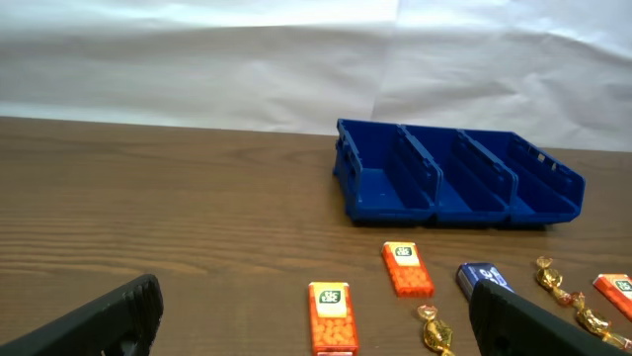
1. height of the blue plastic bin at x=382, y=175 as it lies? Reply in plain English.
As it sits, the blue plastic bin at x=382, y=175 is 8.3 centimeters tall.
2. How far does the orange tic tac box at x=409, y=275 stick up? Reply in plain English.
In this pose, the height of the orange tic tac box at x=409, y=275 is 1.7 centimeters.
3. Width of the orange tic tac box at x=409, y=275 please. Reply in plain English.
The orange tic tac box at x=409, y=275 measures 3.8 centimeters across.
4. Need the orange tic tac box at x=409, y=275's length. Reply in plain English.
The actual length of the orange tic tac box at x=409, y=275 is close to 6.0 centimeters.
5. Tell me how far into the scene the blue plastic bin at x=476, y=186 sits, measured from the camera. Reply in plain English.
Looking through the camera, the blue plastic bin at x=476, y=186 is about 44.5 centimeters away.
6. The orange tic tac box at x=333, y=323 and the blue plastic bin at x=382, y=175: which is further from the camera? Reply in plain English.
Of the orange tic tac box at x=333, y=323 and the blue plastic bin at x=382, y=175, the one sitting further away is the blue plastic bin.
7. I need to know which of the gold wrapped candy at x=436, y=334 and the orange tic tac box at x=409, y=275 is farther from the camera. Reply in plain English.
Seen from the camera, of the gold wrapped candy at x=436, y=334 and the orange tic tac box at x=409, y=275 the further one is the orange tic tac box.
